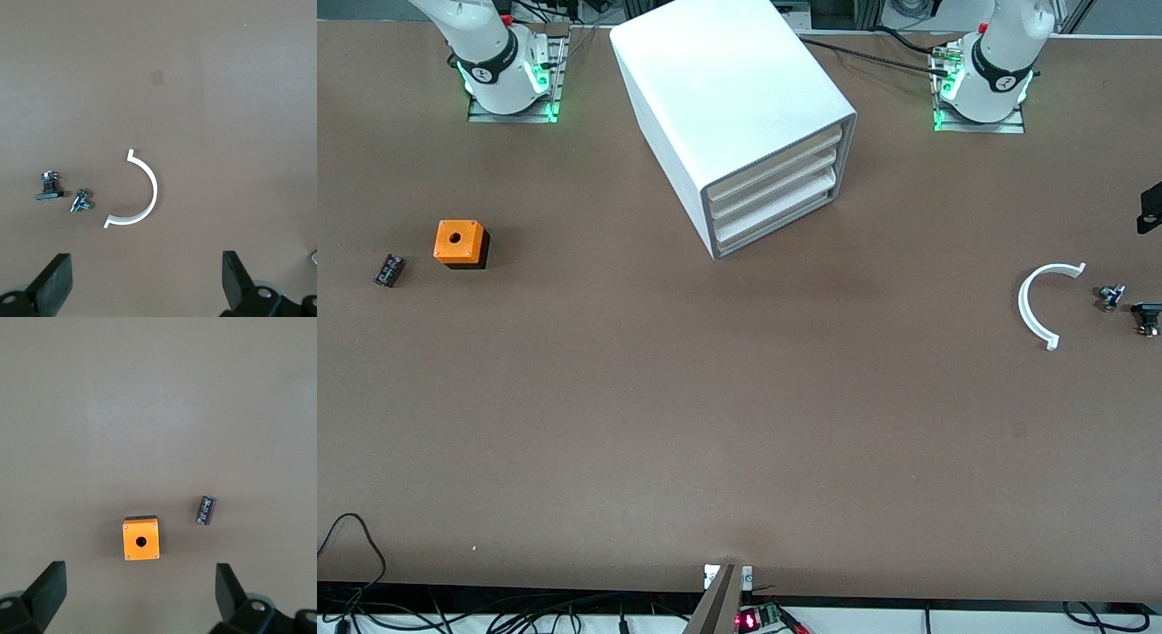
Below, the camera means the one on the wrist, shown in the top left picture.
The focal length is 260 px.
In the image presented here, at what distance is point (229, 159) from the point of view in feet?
1.907

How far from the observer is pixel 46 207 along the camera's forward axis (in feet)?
2.005

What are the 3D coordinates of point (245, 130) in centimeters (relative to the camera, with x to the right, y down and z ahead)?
(19.6, -6.3, 57.0)

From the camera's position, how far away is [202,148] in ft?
1.899

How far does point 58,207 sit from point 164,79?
385 millimetres

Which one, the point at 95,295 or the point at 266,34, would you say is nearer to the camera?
the point at 266,34

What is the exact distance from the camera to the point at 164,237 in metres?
0.617

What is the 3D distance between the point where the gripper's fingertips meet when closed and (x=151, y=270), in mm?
515

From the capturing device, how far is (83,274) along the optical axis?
0.638 metres

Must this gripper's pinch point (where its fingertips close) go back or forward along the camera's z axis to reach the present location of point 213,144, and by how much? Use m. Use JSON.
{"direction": "forward", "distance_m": 0.413}

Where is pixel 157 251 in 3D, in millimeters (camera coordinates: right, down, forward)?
(-1, 227, 623)

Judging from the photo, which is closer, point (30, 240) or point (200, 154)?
point (200, 154)

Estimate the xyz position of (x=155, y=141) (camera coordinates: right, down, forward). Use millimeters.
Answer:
(-6, -39, 579)

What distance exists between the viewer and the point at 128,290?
64.2 centimetres

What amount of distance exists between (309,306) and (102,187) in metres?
0.540

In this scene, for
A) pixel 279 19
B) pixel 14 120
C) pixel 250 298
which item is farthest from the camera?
pixel 14 120

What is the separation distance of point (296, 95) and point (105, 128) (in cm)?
42.8

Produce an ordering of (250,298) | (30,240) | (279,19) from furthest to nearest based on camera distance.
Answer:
(30,240) > (279,19) > (250,298)

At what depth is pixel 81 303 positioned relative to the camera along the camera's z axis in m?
0.651

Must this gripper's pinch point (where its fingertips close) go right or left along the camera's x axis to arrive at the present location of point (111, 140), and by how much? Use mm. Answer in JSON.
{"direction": "left", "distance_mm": 100}

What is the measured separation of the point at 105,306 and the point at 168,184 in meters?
0.362

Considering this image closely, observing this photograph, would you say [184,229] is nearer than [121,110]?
No

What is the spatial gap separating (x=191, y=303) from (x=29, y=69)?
676mm

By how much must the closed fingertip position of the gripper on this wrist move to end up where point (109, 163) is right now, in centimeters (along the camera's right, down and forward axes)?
(-10.6, -5.3, 42.6)

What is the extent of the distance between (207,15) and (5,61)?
443 millimetres

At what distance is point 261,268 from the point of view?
624mm

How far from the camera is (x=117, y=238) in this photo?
0.620m
